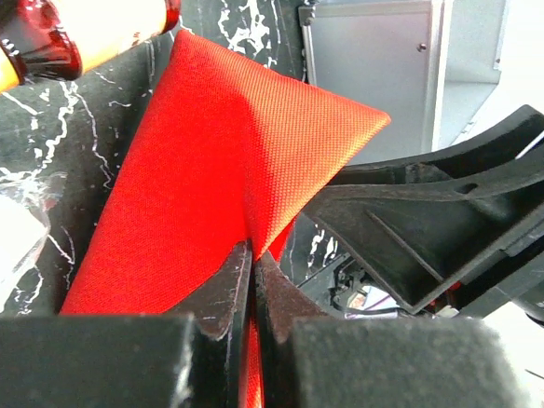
What is the depth value of the spot at 16,54? (in inches)
Roughly 5.3 inches.

depth of the spot at 159,250
(in inches)
Roughly 6.6 inches.

From the camera's point of view, is the spot at 158,150 more than 10 inches away?
Nope.

Estimate the real-world distance between the spot at 16,54 and the spot at 229,96. (in inches)
Roughly 3.3 inches.

Work out how far the spot at 46,230 is from the camera's viewpoint. (in inches)
Roughly 7.0 inches.

Would you say the spot at 122,302 sits under 5 inches away from the camera?
Nope.

